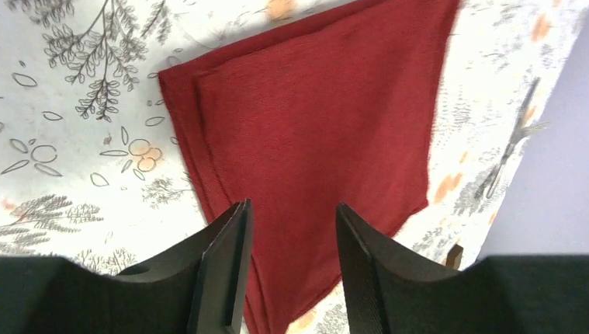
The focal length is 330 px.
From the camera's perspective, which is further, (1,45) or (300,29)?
(300,29)

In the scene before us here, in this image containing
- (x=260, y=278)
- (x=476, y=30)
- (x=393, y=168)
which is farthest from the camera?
(x=476, y=30)

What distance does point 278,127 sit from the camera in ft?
0.652

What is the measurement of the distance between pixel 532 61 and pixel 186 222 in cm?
56.0

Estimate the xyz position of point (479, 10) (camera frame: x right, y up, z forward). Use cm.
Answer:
(18.6, 15.7, 32.8)

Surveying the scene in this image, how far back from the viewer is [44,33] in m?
0.119

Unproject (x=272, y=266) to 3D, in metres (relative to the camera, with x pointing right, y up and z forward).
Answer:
(-0.016, -0.074, 0.249)

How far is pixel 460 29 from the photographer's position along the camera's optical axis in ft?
1.036

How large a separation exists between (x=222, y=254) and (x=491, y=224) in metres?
0.794

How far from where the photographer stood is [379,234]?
101 millimetres

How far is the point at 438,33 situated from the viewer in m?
0.266

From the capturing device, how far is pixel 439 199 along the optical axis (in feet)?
1.499

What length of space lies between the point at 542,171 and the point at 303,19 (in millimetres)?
768

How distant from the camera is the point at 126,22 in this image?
0.134 metres

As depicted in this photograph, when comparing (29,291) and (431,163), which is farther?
(431,163)

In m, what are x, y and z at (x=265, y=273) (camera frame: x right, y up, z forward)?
(-0.021, -0.079, 0.247)

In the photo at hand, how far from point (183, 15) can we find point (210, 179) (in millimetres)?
80

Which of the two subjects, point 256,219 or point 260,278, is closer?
point 256,219

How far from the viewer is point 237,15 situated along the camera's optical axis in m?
0.164

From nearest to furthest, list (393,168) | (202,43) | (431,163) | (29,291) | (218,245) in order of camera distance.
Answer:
(29,291) < (218,245) < (202,43) < (393,168) < (431,163)

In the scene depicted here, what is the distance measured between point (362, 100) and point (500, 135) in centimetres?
41.0

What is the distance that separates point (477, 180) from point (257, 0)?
50.2 centimetres

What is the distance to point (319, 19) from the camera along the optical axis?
0.188m
